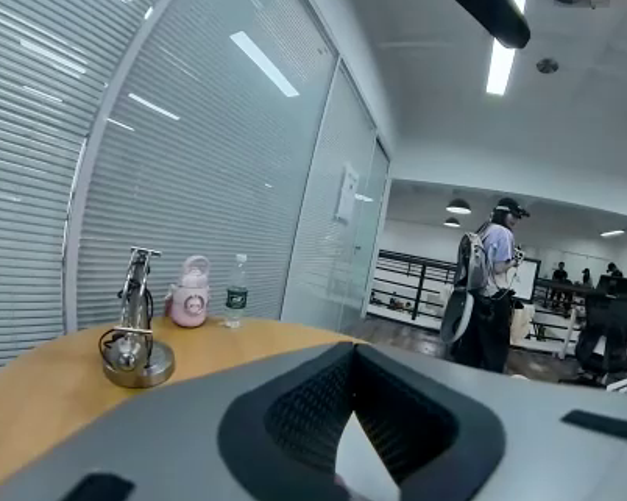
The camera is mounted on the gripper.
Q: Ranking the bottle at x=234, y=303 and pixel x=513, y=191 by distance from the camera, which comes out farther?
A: Pixel x=513, y=191
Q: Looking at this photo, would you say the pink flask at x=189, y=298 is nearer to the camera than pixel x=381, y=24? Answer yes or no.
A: Yes
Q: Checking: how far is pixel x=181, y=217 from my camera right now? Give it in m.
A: 0.80 m
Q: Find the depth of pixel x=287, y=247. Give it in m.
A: 1.41 m
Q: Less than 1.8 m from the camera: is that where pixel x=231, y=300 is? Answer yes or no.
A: Yes
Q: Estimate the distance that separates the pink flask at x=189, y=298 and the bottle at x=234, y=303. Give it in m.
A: 0.14 m
